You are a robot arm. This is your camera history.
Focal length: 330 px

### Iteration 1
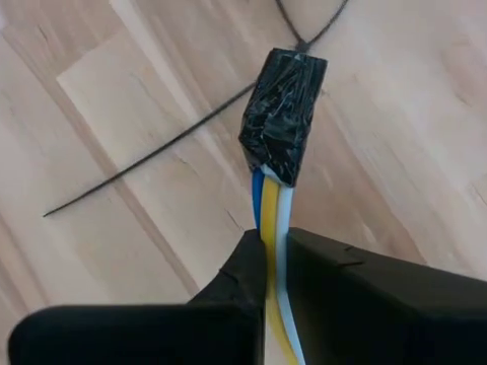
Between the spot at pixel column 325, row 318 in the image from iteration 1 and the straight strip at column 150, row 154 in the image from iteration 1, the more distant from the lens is the straight strip at column 150, row 154 in the image from iteration 1.

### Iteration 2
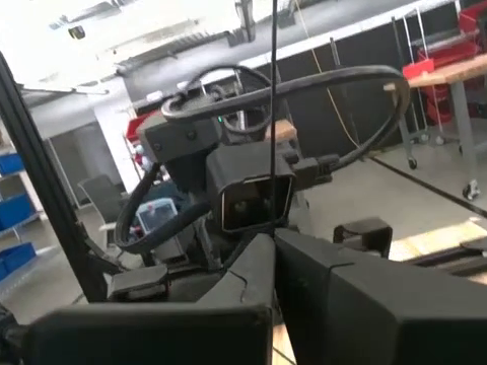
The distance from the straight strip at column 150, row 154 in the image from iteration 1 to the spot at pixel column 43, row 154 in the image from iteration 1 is 56 mm.
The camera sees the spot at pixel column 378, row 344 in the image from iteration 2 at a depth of 43 mm.
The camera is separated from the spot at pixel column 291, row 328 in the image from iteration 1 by 95 mm.
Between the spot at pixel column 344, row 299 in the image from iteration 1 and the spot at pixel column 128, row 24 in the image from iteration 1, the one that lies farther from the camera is the spot at pixel column 128, row 24 in the image from iteration 1.
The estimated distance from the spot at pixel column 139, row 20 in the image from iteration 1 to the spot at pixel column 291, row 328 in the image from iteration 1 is 151 mm.
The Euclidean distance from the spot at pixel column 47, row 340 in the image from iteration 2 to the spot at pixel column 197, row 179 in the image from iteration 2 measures 225 mm.
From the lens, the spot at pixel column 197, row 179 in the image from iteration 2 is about 256 mm away.
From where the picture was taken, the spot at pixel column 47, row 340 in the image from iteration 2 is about 33 mm away.
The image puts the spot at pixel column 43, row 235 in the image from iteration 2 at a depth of 4592 mm.
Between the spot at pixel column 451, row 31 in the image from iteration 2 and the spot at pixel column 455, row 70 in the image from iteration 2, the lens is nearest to the spot at pixel column 455, row 70 in the image from iteration 2.
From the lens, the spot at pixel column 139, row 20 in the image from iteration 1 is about 158 mm away.
